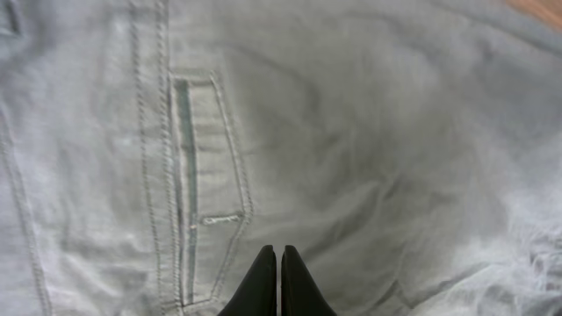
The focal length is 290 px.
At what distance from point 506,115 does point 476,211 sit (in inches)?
3.33

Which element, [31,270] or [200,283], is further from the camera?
[200,283]

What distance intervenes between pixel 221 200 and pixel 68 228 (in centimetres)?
7.2

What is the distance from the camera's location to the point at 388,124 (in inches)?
7.48

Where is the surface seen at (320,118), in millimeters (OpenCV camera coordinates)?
(23, -24, 172)

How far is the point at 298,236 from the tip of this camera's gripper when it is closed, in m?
0.09

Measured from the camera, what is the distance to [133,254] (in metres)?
0.15

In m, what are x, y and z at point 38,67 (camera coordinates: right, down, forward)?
(-0.099, -0.037, 0.114)

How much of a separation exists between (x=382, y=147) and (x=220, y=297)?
144 millimetres

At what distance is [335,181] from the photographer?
0.19m

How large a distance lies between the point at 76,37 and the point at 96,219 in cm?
8.2

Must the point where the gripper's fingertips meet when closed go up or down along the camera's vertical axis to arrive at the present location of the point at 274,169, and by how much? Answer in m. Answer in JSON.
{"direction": "up", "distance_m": 0.027}

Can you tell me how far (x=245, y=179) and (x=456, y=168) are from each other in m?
0.17

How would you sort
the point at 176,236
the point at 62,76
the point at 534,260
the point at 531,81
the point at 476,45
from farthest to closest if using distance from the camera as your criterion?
the point at 534,260, the point at 531,81, the point at 476,45, the point at 176,236, the point at 62,76

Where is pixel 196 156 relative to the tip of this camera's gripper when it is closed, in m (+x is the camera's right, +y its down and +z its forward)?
(-0.043, -0.035, 0.052)

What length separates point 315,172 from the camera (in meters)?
0.18

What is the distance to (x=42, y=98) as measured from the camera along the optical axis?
118mm

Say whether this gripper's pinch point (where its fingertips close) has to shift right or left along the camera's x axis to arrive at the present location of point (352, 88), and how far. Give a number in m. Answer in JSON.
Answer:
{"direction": "right", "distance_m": 0.044}

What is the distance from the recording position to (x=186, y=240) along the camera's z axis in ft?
0.53

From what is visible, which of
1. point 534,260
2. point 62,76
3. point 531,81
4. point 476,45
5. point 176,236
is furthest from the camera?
point 534,260

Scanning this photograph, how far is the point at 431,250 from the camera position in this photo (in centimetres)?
23.4

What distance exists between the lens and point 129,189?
0.14 metres

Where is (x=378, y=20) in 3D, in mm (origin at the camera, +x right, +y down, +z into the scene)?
(55, -79, 162)

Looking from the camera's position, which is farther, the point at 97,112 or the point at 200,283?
the point at 200,283

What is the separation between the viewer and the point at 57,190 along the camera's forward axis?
127 mm

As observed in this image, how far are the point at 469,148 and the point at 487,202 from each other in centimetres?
6.3

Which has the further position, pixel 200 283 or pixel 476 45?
pixel 476 45
